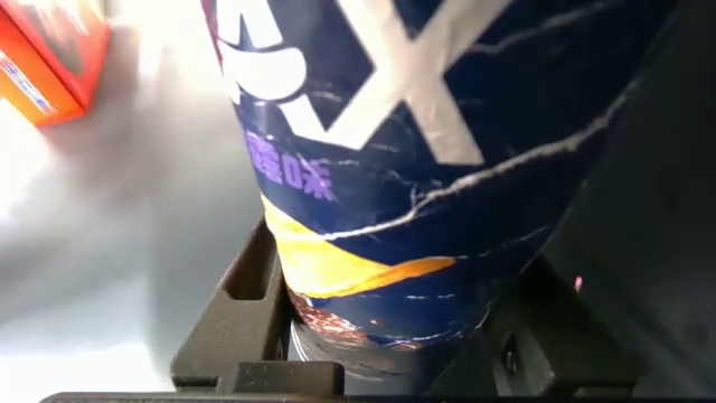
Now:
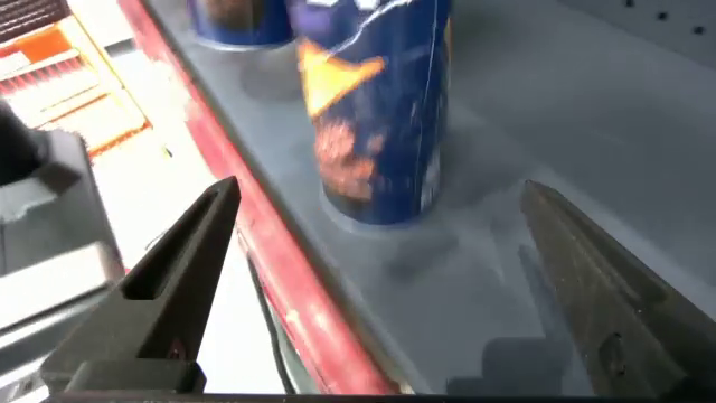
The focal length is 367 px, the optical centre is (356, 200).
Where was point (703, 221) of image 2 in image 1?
out of view
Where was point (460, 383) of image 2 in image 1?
out of view
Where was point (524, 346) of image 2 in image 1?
out of view
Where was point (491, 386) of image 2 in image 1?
out of view
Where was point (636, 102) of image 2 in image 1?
out of view
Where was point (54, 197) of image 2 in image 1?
out of view
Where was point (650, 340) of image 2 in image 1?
on the gripper
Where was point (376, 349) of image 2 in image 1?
out of view
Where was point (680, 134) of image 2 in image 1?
out of view
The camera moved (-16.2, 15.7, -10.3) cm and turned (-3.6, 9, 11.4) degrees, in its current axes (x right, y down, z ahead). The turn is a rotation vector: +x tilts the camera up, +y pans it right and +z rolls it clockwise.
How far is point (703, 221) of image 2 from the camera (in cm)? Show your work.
Match in image 1: out of view, so can't triangulate
Depth by eye ≈ 18.9 cm
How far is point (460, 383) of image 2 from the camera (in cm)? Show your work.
Match in image 1: out of view, so can't triangulate
Depth by eye ≈ 15.3 cm
